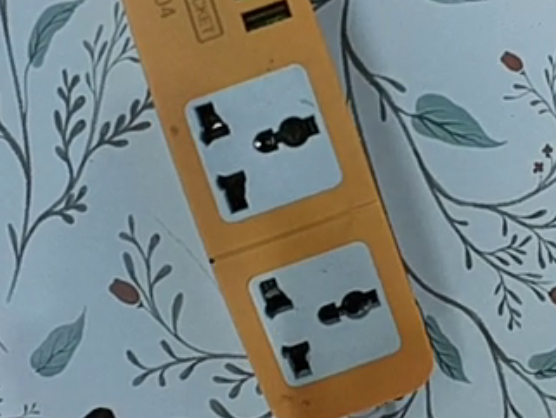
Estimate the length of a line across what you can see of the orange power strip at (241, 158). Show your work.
Physical size: about 4.7 cm
Edges: (182, 180), (350, 119)
Size in pixels = sqrt((350 - 182)^2 + (180 - 119)^2) = 179 px
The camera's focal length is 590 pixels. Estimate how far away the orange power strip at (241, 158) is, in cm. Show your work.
Distance from the camera = focal length * physical size / size in pixels = 590 * 4.7 / 179 = 15.5 cm
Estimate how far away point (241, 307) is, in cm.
15.3
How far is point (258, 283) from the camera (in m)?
0.15
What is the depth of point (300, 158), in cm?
15.5
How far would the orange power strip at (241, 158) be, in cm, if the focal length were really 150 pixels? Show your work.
Distance from the camera = focal length * physical size / size in pixels = 150 * 4.7 / 179 = 3.9 cm
